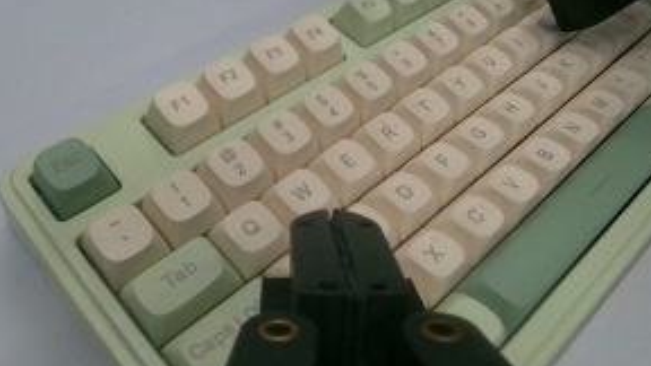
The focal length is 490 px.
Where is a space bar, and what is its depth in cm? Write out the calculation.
Position in the image: (516, 274)
Edge pixels: (549, 197), (592, 240)
Size in the image = sqrt((592 - 549)^2 + (240 - 197)^2) = 61 px
Actual size ≈ 1.7 cm
Distance = focal length * actual size / size in the image = 490 * 1.7 / 61 = 13.7 cm
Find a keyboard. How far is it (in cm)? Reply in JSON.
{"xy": [516, 138], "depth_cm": 16.4}
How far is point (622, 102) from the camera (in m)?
0.172
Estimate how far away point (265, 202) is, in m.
0.141
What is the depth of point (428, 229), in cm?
14.1
